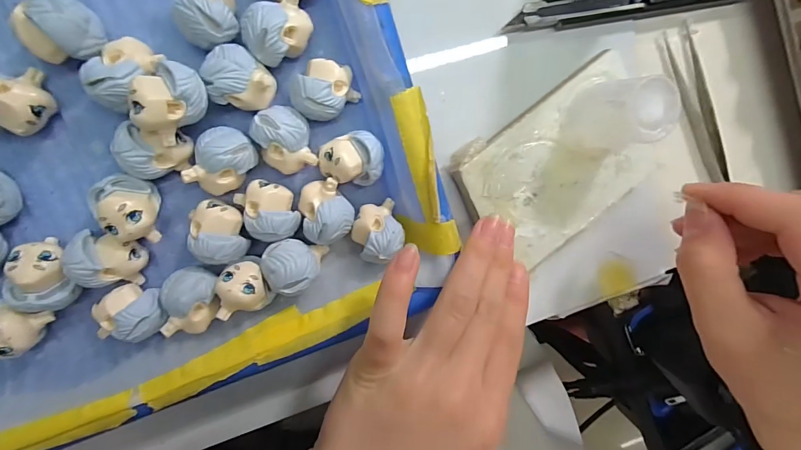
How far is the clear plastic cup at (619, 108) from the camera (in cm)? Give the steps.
Opposite edges: (560, 121), (681, 107)
Actual span ≈ 5.7 cm
Apparent span = sqrt((681 - 560)^2 + (121 - 107)^2) = 122 px
Focal length ≈ 390 px
Distance = focal length * actual span / apparent span = 390 * 5.7 / 122 = 18.2 cm
